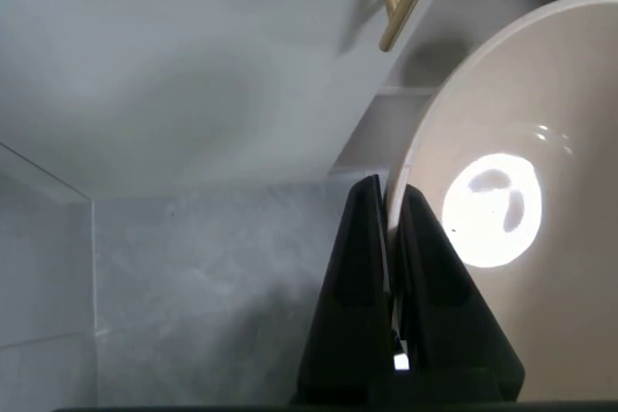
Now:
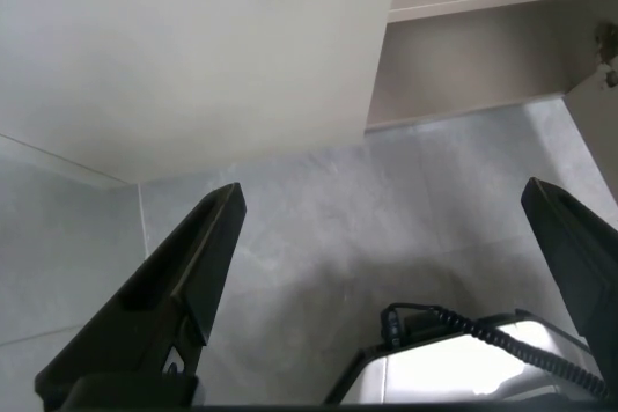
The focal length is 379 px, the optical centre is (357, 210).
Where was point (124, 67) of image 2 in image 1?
[155, 103]
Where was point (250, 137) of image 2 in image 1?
[230, 169]
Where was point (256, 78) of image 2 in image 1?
[259, 123]
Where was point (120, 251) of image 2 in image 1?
[71, 268]
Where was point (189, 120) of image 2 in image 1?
[184, 150]
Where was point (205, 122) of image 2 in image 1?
[198, 153]
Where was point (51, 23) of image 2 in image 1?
[117, 66]
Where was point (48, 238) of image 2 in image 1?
[12, 250]
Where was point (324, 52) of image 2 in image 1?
[321, 111]
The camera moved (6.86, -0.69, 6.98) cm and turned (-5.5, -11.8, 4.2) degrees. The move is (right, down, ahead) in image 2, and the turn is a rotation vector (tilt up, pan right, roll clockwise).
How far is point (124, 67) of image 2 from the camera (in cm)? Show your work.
Same point in image 1: (155, 103)
Lens distortion: small
With the camera's turn undone = (155, 103) rotated by (5.5, 11.8, -4.2) degrees = (234, 85)
Parallax in x = 234 - 124 = 110 px
Pixels from centre = 234 - 357 = -123 px
Depth = (focal length * move right - pixels from centre * move ahead) / parallax = (379 * 6.86 - (-123) * 6.98) / 110 = (2599.94 - (-858.54)) / 110 = 3458.48 / 110 = 31.4 cm
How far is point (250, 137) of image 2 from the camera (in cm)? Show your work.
Same point in image 1: (230, 169)
Lens distortion: small
With the camera's turn undone = (230, 169) rotated by (5.5, 11.8, -4.2) degrees = (307, 141)
Parallax in x = 307 - 250 = 57 px
Pixels from centre = 307 - 357 = -50 px
Depth = (focal length * move right - pixels from centre * move ahead) / parallax = (379 * 6.86 - (-50) * 6.98) / 57 = (2599.94 - (-349)) / 57 = 2948.94 / 57 = 51.7 cm
